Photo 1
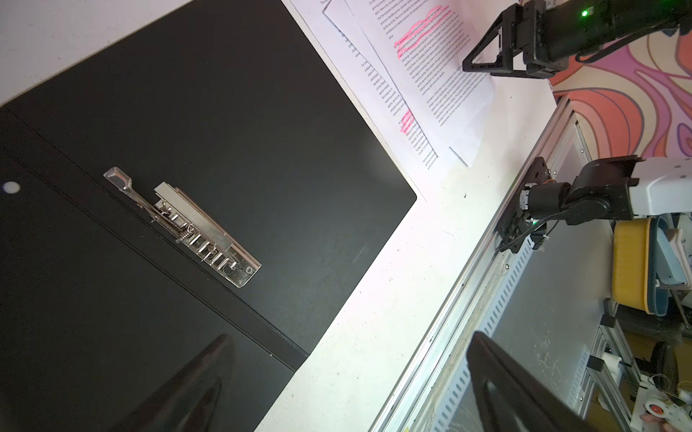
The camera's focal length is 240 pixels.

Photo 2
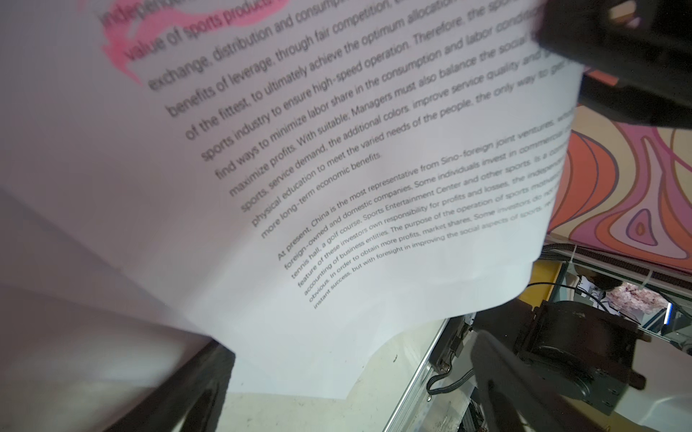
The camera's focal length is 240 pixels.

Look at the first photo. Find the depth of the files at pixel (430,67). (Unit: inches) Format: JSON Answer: {"answer_in": 14.1}
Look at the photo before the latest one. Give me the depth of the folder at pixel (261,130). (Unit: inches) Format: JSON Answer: {"answer_in": 9.6}
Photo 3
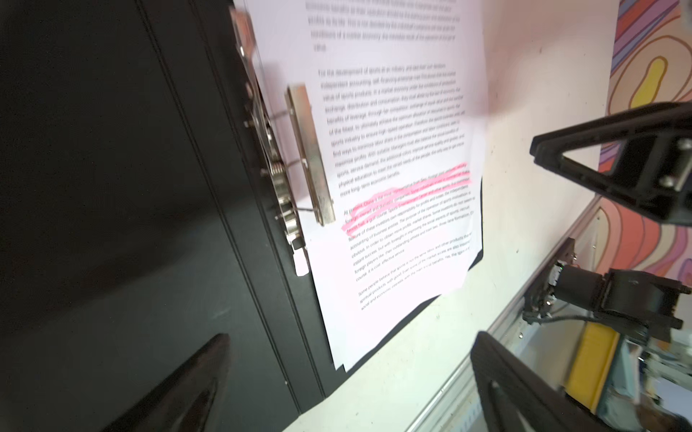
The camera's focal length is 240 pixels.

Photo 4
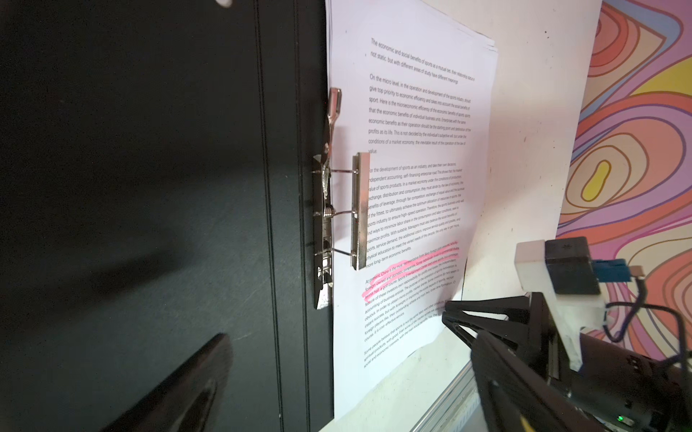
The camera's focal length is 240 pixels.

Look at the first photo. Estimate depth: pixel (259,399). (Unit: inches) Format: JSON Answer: {"answer_in": 9.5}
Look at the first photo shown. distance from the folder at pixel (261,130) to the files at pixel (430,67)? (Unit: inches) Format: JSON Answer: {"answer_in": 10.6}
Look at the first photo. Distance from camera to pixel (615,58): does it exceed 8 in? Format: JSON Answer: {"answer": true}
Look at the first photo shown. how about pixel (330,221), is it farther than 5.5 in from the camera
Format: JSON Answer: {"answer": true}
